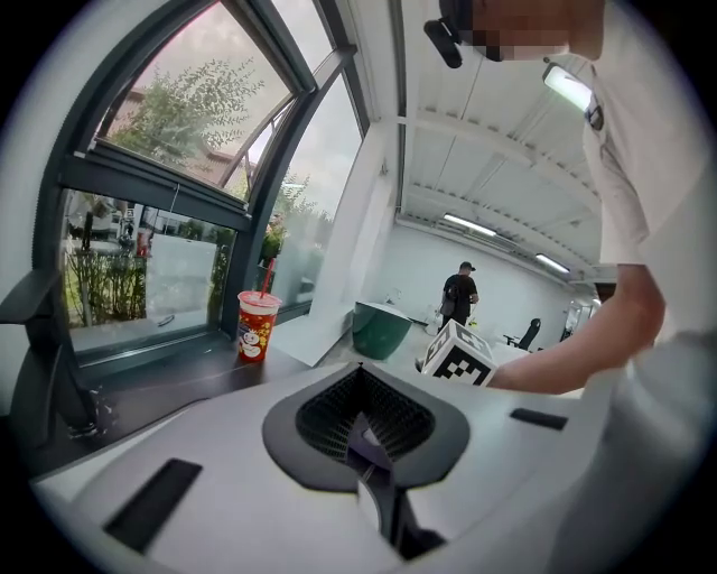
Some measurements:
**Question:** which one closer to camera, the green bin seen at (380,329) or the person seen at (458,296)? Answer in a sentence.
**Answer:** The green bin sits closer.

**Question:** Camera distance of point (481,158), in feet? Answer in a sentence.
**Answer:** The depth is 5.6 ft.

**Question:** How far away does point (454,167) sit from the point where this was shot, in feet? Answer in a sentence.
**Answer:** It's about 7.0 ft away.

**Question:** Please tell me the depth of point (205,257) as seen from the camera. Use feet. Tell me briefly.
**Answer:** Close to 2.1 ft.

**Question:** Does the gap between the lens and point (312,331) exceed 9 ft? True or false?
**Answer:** false

**Question:** Quick check: how far is the green bin seen at (380,329) from the person seen at (458,296), in feet? Tell me briefly.
**Answer:** approx 4.5 ft

**Question:** Who is nearer to the camera, point (459,248) or point (242,313)? Answer in a sentence.
**Answer:** Point (242,313) is nearer the lens.

**Question:** At what distance from the camera does point (496,295) appear, in feet? Tell me briefly.
**Answer:** Roughly 12.9 ft.

